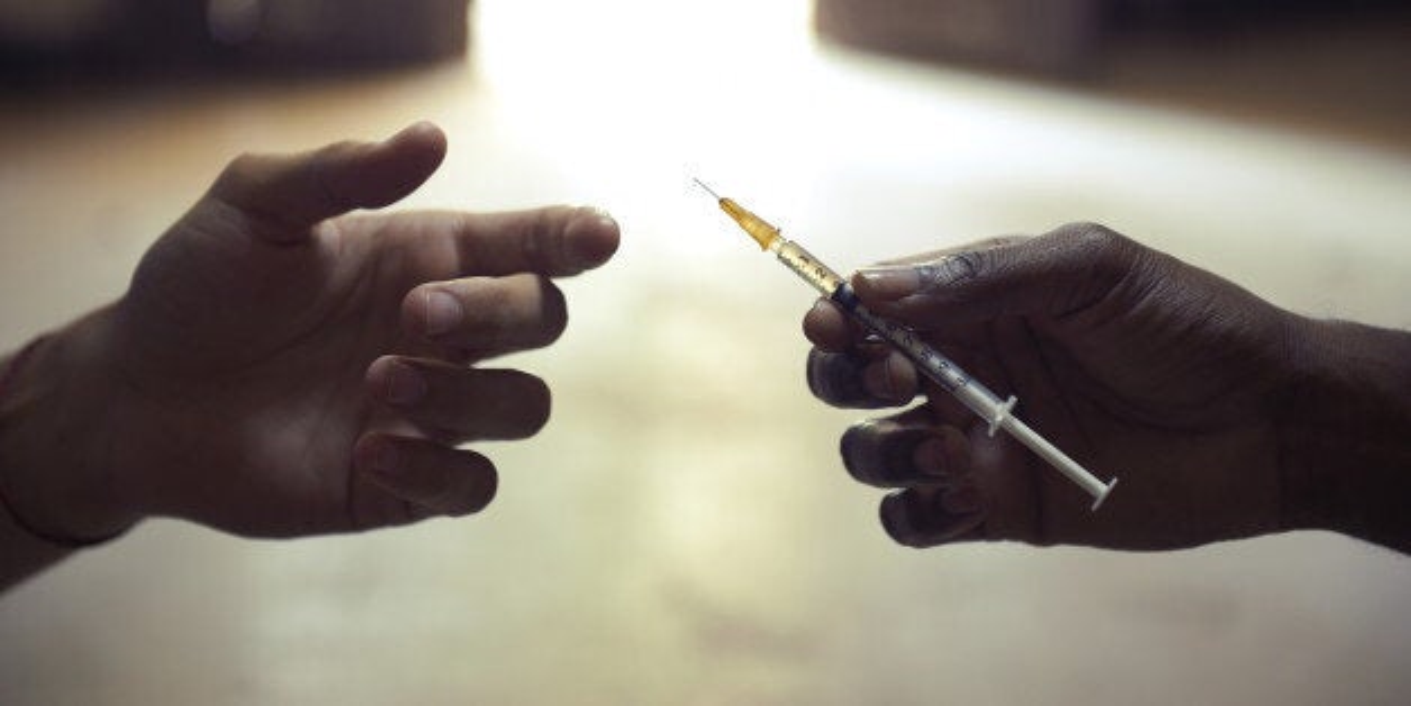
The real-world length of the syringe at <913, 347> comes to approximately 5.1 inches.
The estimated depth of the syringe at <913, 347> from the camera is 18.4 inches.
